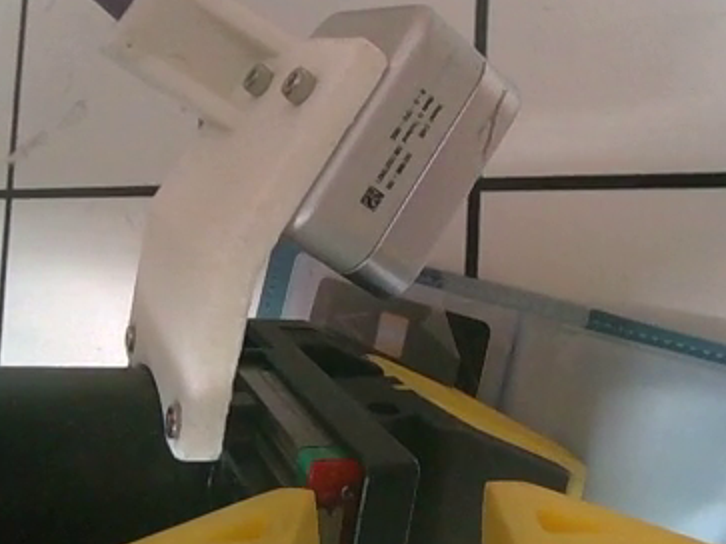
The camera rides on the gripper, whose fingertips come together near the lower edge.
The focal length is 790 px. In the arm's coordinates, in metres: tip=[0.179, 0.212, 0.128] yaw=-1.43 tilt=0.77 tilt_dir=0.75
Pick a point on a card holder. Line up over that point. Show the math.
Card holder: at (683, 421)
Spot straight below the gripper: (628, 432)
Offset right in the image: about 0.013 m
Offset up in the image: about 0.003 m
Image right, in the arm's axes = (cos(yaw), sin(yaw)) = (cos(-1.43), sin(-1.43)) = (0.140, -0.990)
Image up, in the arm's axes = (-sin(yaw), cos(yaw)) = (0.990, 0.140)
Move = offset right * image right + offset up * image up = 0.013 * (0.140, -0.990) + 0.003 * (0.990, 0.140) = (0.005, -0.012) m
Goal = tip + move = (0.179, 0.212) + (0.005, -0.012) = (0.184, 0.200) m
Distance to move = sqrt(0.005^2 + (-0.012)^2) = 0.013 m
Lined up already (within 0.02 m)? 0.013 < 0.02, so yes
